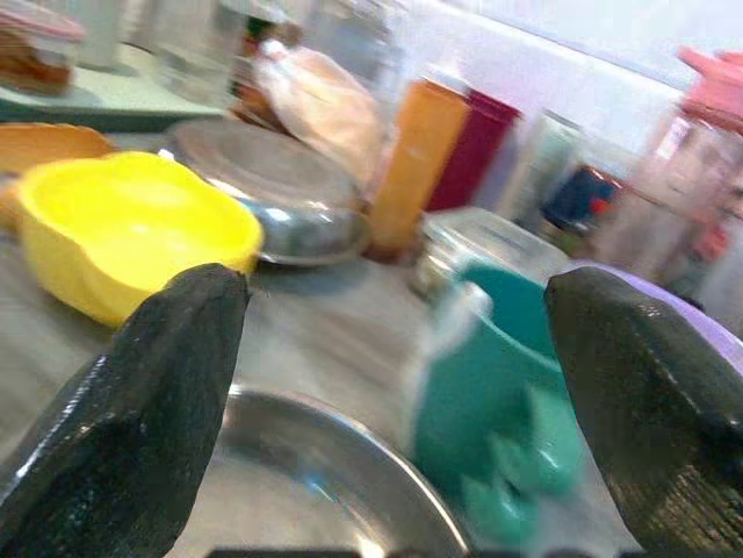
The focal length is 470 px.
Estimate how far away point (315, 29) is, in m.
0.721
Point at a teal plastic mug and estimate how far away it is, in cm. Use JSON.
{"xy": [496, 438], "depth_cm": 18.8}
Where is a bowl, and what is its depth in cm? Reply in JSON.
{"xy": [164, 233], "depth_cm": 28.2}
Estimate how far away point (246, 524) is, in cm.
17.1
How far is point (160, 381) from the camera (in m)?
0.061
